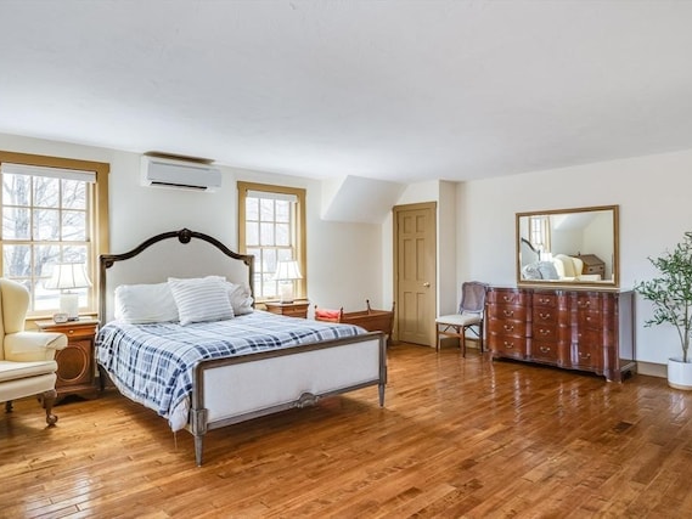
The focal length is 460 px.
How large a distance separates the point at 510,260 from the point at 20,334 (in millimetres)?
5185

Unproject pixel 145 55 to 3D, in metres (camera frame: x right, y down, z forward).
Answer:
(-1.04, -1.06, 2.43)

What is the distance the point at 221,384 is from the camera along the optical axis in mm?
2935

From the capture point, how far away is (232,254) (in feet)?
17.5

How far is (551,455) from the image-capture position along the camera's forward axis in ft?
9.31

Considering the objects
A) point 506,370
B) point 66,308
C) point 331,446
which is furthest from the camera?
point 506,370

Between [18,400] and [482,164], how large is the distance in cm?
512

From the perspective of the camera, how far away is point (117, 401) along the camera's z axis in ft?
13.4

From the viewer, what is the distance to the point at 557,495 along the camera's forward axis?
2.36 meters

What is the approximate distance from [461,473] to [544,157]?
3.51 metres

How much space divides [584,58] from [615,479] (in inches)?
90.5

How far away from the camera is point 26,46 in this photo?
2348 mm

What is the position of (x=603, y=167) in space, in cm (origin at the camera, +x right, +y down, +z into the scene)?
(286, -102, 505)

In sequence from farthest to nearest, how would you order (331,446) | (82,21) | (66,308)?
(66,308), (331,446), (82,21)

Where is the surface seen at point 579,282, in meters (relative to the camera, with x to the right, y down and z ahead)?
(2.68, 0.27, 5.25)

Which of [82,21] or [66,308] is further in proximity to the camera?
[66,308]

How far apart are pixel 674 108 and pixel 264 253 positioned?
4355 mm

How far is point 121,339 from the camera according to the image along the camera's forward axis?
12.5ft

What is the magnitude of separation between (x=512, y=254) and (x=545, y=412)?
264 cm

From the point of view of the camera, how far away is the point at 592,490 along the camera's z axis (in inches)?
94.4

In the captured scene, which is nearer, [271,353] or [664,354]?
[271,353]

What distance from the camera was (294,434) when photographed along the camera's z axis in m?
3.27

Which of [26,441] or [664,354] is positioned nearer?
[26,441]
